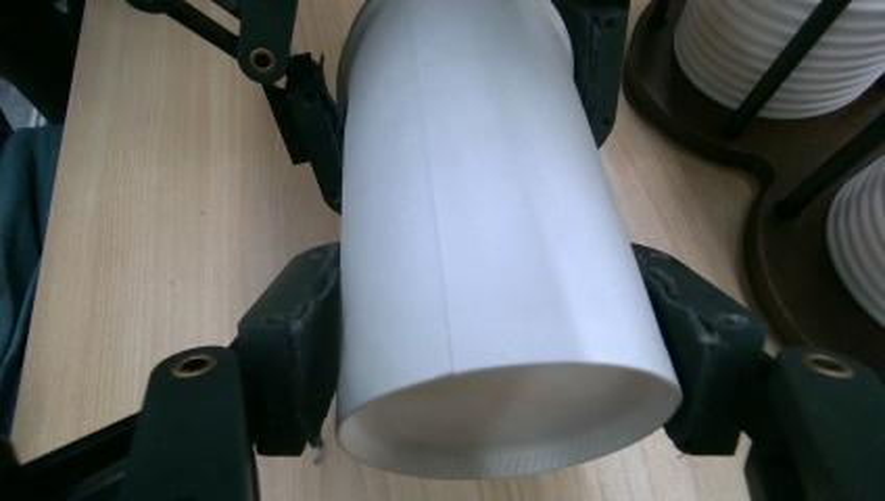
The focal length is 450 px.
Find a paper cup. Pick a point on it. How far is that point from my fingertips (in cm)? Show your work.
Where the fingertips would meet: pixel (477, 285), depth: about 11.2 cm
Paper cup: pixel (491, 228), depth: about 6.8 cm
Ahead = object depth - fingertip depth = 6.8 - 11.2 = -4.4 cm
Right of the fingertips: about -0.1 cm
Down from the fingertips: about -1.2 cm
Total distance = sqrt(ahead^2 + right^2 + down^2) = sqrt((-4.4)^2 + (-0.1)^2 + (-1.2)^2) = 4.6 cm
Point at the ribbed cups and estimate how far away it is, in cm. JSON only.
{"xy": [771, 53], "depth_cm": 15.4}
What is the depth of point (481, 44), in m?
0.09
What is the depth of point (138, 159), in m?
0.22
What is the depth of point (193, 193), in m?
0.21
